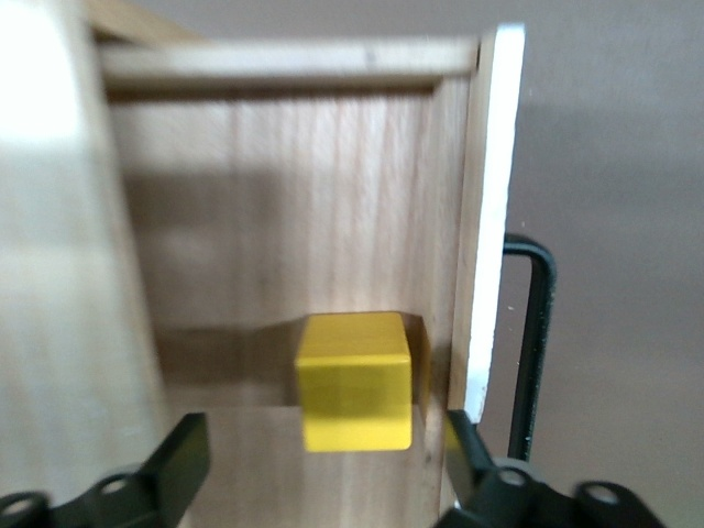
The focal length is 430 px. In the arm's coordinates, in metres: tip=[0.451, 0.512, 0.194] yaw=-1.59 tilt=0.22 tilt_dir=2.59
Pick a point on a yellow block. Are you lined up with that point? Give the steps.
Yellow block: pixel (353, 381)
Where the gripper would land: (328, 413)
Gap right in the picture: about 0.011 m
Gap up in the picture: about 0.015 m
Picture right, in the arm's axes = (cos(yaw), sin(yaw)) = (cos(-1.59), sin(-1.59)) = (-0.019, -1.000)
Picture up, in the arm's axes = (-sin(yaw), cos(yaw)) = (1.000, -0.019)
Move = gap right * picture right + gap up * picture up = 0.011 * (-0.019, -1.000) + 0.015 * (1.000, -0.019) = (0.015, -0.011) m
New position = tip + move = (0.451, 0.512) + (0.015, -0.011) = (0.466, 0.501) m
Distance to move = sqrt(0.015^2 + (-0.011)^2) = 0.019 m
Lined up (within 0.02 m)? 0.019 < 0.02, so yes
